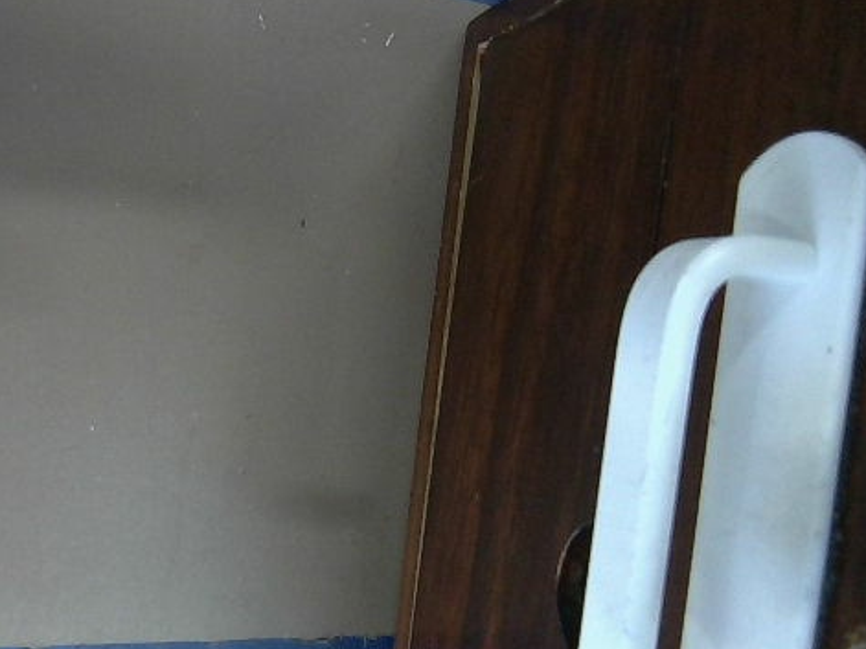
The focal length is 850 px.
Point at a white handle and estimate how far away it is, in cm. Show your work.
Pixel: (793, 256)
Edge pixels: (603, 460), (833, 491)
Size in pixels = √((833 − 603)² + (491 − 460)²) = 232 px
Physical size ≈ 3.9 cm
Depth = focal length × physical size ÷ size in pixels = 850 × 3.9 ÷ 232 = 14.3 cm
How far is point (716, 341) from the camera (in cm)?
17.5
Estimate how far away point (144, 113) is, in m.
0.272
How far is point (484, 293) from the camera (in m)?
0.277
